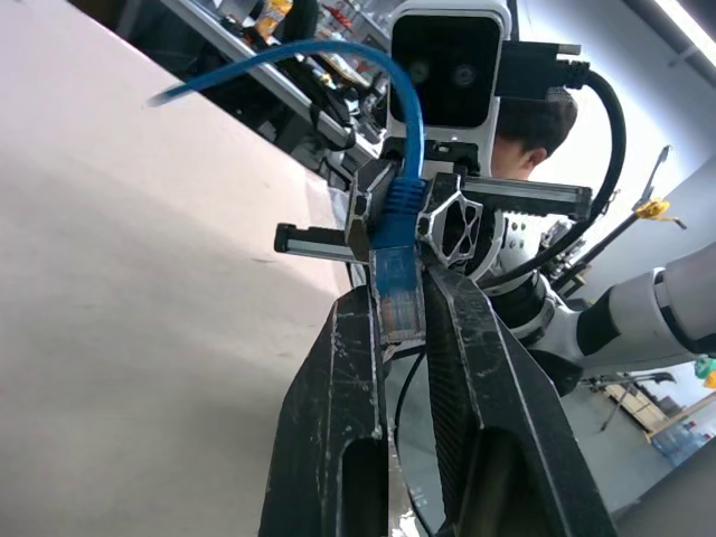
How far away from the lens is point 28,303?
207 mm

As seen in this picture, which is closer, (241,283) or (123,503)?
(123,503)

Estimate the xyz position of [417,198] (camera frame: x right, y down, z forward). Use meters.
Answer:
(0.014, -0.017, 0.105)

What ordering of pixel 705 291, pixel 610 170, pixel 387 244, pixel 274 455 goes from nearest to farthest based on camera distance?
1. pixel 274 455
2. pixel 387 244
3. pixel 610 170
4. pixel 705 291

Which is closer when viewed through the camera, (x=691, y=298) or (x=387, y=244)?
(x=387, y=244)

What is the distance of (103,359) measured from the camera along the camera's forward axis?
0.691 ft

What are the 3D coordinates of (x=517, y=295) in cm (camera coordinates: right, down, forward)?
(11.1, 1.8, 30.8)

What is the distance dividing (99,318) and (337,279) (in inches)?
9.94

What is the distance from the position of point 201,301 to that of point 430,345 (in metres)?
0.24

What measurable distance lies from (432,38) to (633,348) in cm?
24.5

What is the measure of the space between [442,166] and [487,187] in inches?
1.40

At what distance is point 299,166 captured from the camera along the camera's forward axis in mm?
688

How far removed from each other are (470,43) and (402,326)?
131 millimetres

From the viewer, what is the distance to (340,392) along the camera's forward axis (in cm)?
6.3

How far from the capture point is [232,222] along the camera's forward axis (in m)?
0.41

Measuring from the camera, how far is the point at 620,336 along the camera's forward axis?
0.30 metres

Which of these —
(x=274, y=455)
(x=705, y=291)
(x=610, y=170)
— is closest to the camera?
(x=274, y=455)

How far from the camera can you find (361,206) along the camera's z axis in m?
0.10

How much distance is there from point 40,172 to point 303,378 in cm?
31.2

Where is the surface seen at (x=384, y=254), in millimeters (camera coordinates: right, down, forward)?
(6, -3, 96)

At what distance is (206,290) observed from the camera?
1.009 feet

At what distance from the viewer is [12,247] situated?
22.8cm

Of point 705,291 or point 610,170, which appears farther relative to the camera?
point 705,291
